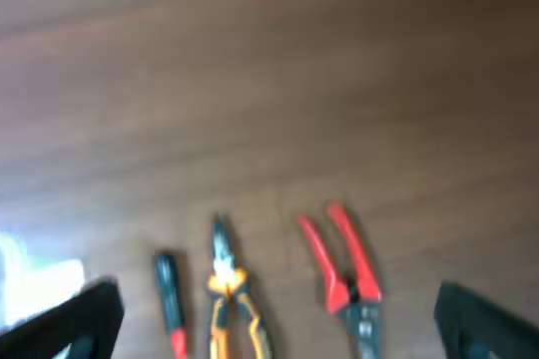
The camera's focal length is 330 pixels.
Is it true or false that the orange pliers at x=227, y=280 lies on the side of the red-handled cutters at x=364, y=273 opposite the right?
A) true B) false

A

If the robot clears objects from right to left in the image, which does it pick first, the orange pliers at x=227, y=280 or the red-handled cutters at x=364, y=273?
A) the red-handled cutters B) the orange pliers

A

